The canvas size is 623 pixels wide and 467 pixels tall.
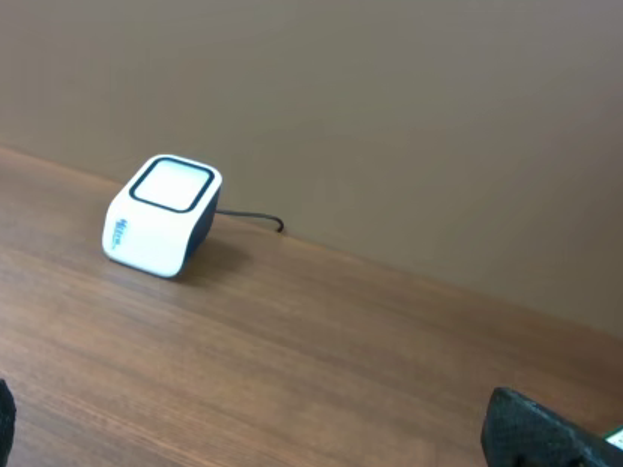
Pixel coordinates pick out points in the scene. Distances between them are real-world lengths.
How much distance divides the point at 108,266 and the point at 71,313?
85mm

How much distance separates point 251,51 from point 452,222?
1.033 ft

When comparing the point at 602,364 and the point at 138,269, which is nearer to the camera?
the point at 138,269

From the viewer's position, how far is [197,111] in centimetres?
60.5

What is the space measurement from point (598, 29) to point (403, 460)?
451 mm

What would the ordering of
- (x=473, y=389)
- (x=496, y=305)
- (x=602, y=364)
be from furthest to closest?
(x=496, y=305) > (x=602, y=364) > (x=473, y=389)

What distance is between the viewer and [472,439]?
1.289 feet

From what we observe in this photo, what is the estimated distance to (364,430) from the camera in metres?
0.369

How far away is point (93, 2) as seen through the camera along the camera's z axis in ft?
1.879

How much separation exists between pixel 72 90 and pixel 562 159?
1.985ft

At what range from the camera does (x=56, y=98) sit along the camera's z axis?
628 millimetres

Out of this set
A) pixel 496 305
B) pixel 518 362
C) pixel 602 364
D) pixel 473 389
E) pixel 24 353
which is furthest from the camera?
pixel 496 305

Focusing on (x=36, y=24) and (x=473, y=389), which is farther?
(x=36, y=24)

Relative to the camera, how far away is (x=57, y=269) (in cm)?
43.8

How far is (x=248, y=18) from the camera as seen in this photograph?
555mm

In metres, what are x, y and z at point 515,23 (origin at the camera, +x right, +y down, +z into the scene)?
(0.205, -0.214, 0.521)

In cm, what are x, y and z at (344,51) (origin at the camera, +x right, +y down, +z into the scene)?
(3.5, -20.4, 55.4)

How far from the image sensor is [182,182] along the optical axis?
0.505m

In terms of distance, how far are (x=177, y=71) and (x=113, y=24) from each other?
0.101m

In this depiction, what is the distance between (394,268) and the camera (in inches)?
25.13

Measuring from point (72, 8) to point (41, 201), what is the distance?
0.824 feet

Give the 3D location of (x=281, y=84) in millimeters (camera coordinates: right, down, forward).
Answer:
(-37, -177, 578)
